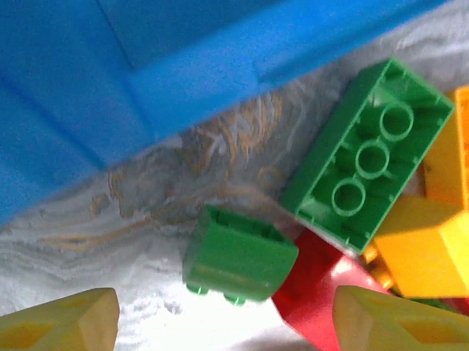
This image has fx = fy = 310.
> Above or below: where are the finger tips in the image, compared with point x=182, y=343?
above
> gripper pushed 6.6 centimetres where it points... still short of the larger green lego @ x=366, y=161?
no
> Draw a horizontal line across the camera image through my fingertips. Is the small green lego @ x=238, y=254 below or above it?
above
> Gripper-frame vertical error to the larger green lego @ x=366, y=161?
3.1 centimetres up
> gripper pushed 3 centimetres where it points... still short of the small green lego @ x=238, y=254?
no
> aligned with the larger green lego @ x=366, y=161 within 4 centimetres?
no
